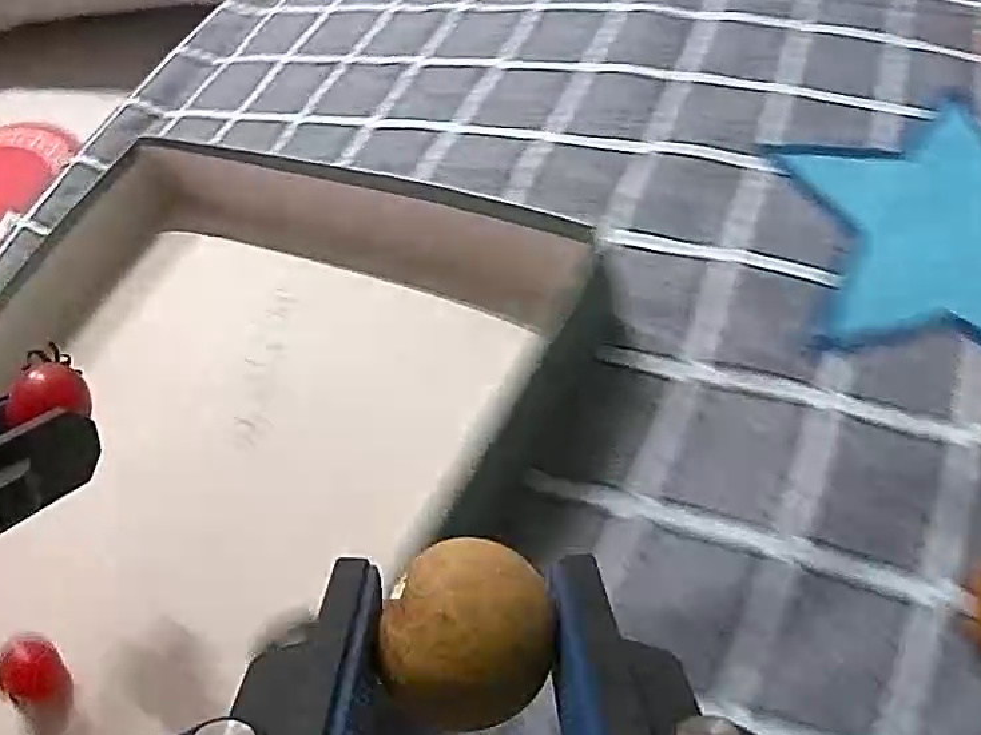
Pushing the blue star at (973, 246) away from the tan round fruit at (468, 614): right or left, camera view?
Right

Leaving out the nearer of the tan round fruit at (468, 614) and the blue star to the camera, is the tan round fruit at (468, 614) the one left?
No

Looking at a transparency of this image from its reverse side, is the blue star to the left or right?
Left

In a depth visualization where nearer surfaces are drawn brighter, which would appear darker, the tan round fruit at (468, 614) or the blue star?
The blue star

